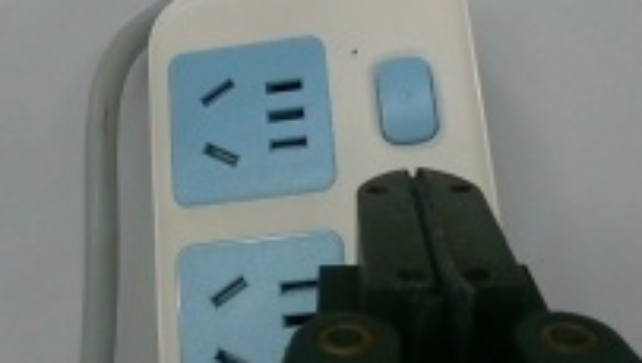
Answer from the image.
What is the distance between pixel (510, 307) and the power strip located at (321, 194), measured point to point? The distance is about 7 cm.
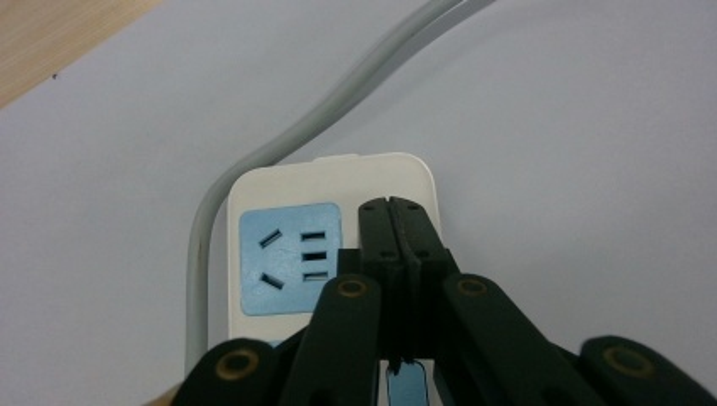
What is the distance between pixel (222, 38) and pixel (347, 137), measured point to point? The distance is about 8 cm.
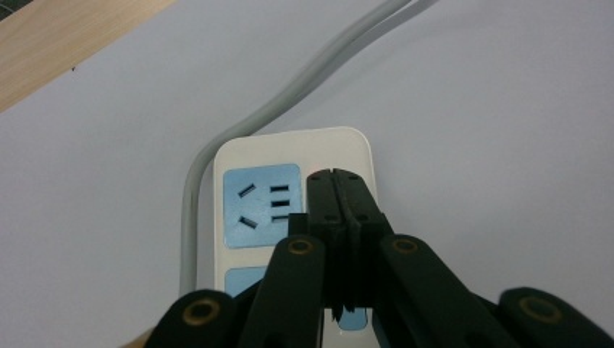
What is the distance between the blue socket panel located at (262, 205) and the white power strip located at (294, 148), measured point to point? The distance is about 3 cm.
